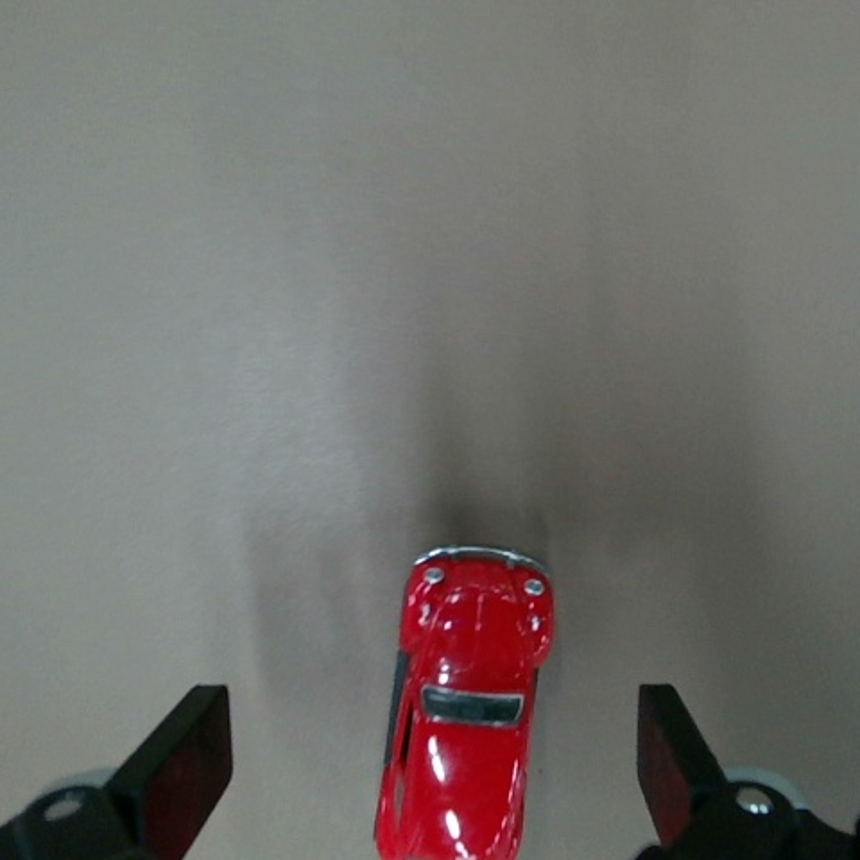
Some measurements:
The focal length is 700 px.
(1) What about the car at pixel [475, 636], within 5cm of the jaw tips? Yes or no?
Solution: yes
